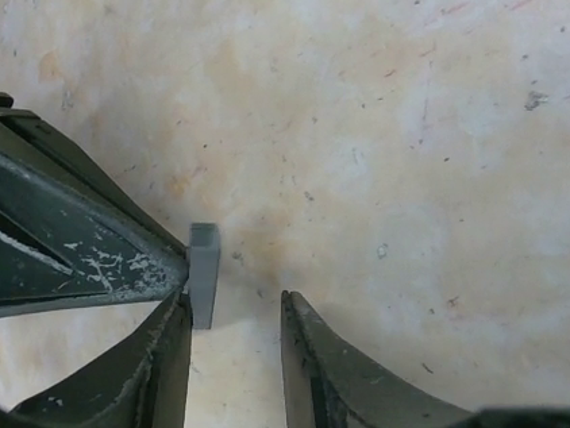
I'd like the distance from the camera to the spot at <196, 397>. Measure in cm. 20.5 centimeters
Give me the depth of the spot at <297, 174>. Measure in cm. 16.3 centimeters
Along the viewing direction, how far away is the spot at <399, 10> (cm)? 13.8 centimeters
